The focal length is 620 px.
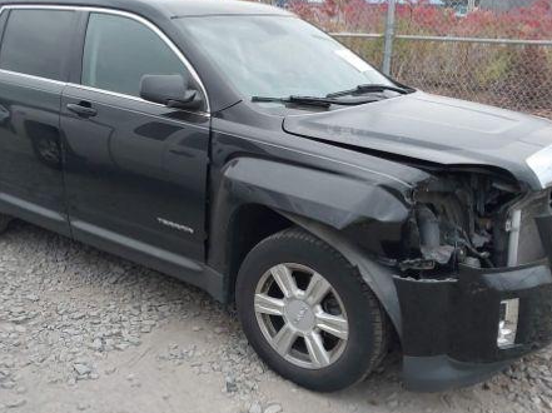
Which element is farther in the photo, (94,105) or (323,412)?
(94,105)

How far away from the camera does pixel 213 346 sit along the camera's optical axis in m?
3.45

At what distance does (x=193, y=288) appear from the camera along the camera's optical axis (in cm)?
409

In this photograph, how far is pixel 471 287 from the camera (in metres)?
2.56

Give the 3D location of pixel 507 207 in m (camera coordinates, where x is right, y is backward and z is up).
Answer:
(0.99, -2.70, 0.00)

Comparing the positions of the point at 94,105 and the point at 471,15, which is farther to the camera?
the point at 471,15

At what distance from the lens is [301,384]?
3058 millimetres

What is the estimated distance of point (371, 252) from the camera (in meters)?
2.69

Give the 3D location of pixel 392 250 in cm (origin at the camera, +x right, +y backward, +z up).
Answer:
(48, -262, -19)

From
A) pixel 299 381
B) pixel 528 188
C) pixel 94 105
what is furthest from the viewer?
pixel 94 105

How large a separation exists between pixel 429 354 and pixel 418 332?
123 mm

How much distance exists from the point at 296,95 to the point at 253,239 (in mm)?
817

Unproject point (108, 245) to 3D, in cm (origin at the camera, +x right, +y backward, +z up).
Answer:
(-102, -377, -24)

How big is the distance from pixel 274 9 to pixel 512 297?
259 cm

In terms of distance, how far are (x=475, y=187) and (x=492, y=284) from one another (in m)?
0.47

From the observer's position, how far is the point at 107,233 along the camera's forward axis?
12.3ft

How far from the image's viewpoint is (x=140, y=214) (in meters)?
3.53

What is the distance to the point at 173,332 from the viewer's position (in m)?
3.58

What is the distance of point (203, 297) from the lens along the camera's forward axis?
3.98 metres

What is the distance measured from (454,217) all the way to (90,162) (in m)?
2.10

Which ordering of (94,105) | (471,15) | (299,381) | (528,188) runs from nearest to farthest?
(528,188), (299,381), (94,105), (471,15)

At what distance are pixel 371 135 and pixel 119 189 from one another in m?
1.52
